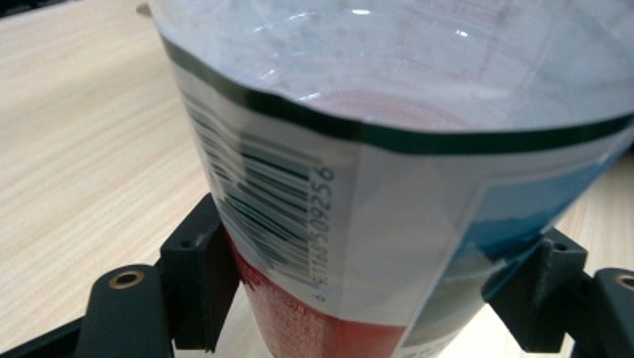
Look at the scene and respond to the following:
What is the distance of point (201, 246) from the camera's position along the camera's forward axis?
0.070 metres

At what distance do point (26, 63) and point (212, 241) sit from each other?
1.145ft

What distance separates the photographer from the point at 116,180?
221 millimetres

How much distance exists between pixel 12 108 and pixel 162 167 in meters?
0.137

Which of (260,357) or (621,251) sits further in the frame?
(621,251)

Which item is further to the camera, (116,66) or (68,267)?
(116,66)

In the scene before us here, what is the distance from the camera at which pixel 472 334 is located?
0.170 meters

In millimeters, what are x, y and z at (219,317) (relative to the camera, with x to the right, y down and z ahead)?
(-22, 31, 77)

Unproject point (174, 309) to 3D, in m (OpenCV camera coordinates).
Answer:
(-0.029, 0.026, 0.070)

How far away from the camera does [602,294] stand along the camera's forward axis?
0.060 metres

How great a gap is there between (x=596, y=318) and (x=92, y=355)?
8.3 cm

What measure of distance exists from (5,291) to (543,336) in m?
0.220

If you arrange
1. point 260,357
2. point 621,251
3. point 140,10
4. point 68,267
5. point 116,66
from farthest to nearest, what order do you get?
1. point 140,10
2. point 116,66
3. point 621,251
4. point 68,267
5. point 260,357

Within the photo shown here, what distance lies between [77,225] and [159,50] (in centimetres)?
21.4

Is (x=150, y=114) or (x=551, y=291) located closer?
(x=551, y=291)

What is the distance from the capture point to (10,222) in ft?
0.635

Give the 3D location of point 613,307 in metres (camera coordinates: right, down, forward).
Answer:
(0.049, 0.021, 0.056)

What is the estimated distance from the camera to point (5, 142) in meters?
0.237

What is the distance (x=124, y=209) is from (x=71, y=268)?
42 mm

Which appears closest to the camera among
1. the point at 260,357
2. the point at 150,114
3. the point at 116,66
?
the point at 260,357

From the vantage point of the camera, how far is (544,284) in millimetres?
70

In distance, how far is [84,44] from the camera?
341 mm

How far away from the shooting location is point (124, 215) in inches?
7.99
